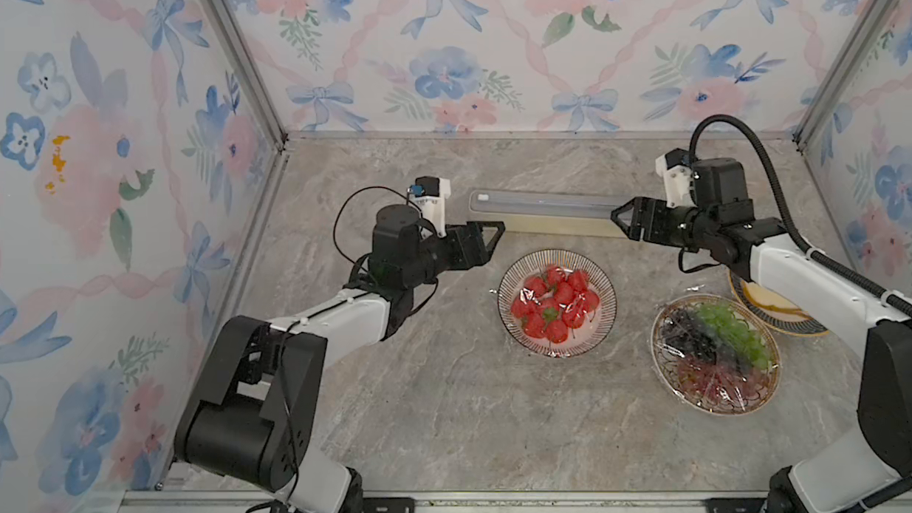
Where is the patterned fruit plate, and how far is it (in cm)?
(669, 379), 86.3 cm
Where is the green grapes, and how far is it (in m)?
(724, 318), 0.915 m
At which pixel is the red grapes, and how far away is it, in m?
(718, 384), 0.841 m
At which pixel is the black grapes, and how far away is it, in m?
(684, 330), 0.901 m
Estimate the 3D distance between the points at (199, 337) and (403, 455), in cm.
44.4
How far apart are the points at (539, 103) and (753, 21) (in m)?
0.45
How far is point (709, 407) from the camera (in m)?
0.83
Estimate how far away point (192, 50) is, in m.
0.94
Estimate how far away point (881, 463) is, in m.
0.49
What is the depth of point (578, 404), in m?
0.87
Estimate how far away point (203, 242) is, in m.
0.99
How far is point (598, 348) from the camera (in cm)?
89.8
